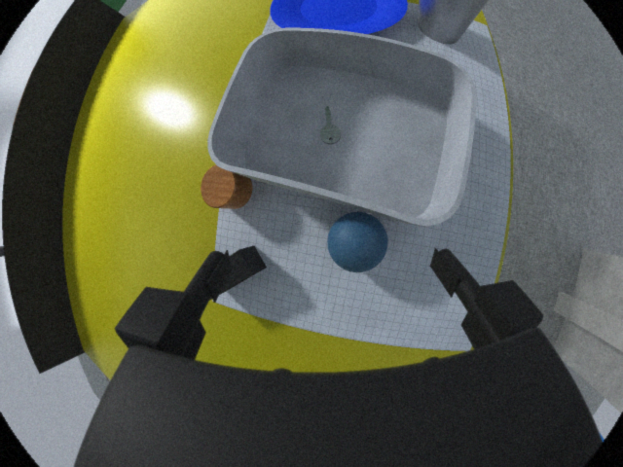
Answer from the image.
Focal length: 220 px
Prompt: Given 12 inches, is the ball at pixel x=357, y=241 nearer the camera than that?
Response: yes

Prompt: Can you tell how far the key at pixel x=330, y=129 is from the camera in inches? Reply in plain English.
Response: The key at pixel x=330, y=129 is at a depth of 8.8 inches.

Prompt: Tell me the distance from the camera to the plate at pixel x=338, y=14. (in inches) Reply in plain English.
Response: Along the camera's viewing axis, the plate at pixel x=338, y=14 is 8.2 inches out.

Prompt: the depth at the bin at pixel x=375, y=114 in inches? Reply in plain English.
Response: The bin at pixel x=375, y=114 is at a depth of 8.5 inches.

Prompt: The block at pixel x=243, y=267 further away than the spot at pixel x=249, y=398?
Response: yes

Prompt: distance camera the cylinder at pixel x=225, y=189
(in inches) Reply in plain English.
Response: From the viewpoint of this photo, the cylinder at pixel x=225, y=189 is 8.5 inches away.

